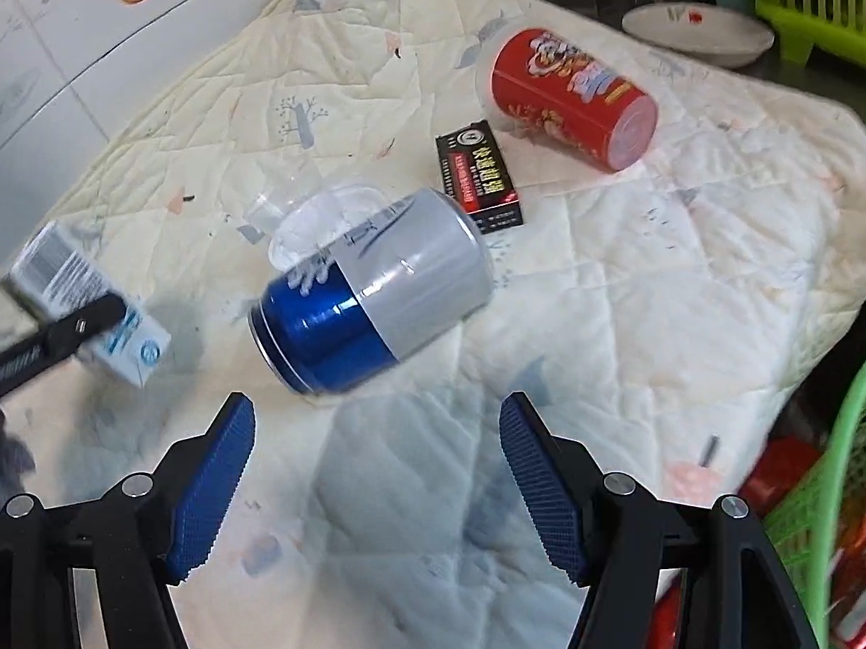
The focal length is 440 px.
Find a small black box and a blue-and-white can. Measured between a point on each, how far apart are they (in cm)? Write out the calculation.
Small black box: pixel (475, 175), depth ≈ 27.2 cm
Blue-and-white can: pixel (393, 283), depth ≈ 19.1 cm
Difference across the image ≈ 9.1 cm
Depth difference = 27.2 - 19.1 = 8.1 cm
Distance = √(difference across the image² + depth difference²) = √(9.1² + 8.1²) = 12.2 cm
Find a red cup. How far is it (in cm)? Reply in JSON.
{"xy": [534, 76], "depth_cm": 25.1}
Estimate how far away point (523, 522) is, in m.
0.146
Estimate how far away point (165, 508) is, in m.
0.069
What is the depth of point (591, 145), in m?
0.239
